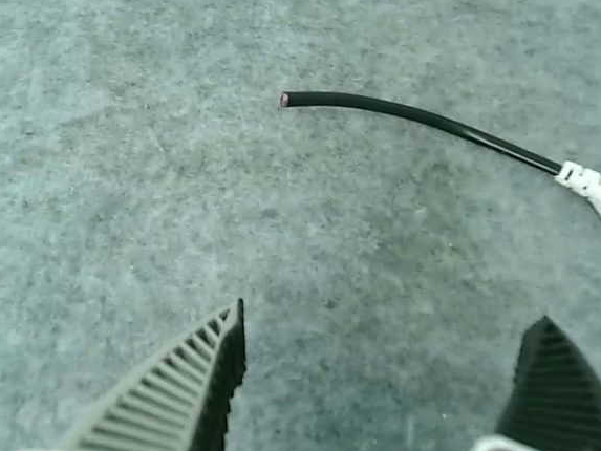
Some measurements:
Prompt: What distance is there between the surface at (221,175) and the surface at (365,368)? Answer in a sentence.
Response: In the real scene, the surface at (221,175) and the surface at (365,368) are separated by 9.0 cm, point to point.

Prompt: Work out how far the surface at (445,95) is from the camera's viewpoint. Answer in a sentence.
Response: The surface at (445,95) has a depth from the camera of 20.7 cm.

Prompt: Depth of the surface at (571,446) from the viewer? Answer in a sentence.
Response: The z-distance from the camera to the surface at (571,446) is 7.9 cm.

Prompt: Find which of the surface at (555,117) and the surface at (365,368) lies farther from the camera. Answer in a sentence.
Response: Of the surface at (555,117) and the surface at (365,368), the camera is farther from the surface at (555,117).

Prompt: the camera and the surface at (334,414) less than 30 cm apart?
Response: Yes

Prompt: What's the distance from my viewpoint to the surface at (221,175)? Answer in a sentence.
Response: In camera coordinates, the surface at (221,175) has a depth of 18.5 cm.

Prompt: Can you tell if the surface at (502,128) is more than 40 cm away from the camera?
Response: No

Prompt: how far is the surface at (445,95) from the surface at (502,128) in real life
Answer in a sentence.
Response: The distance from the surface at (502,128) to the surface at (445,95) is 2.8 cm.

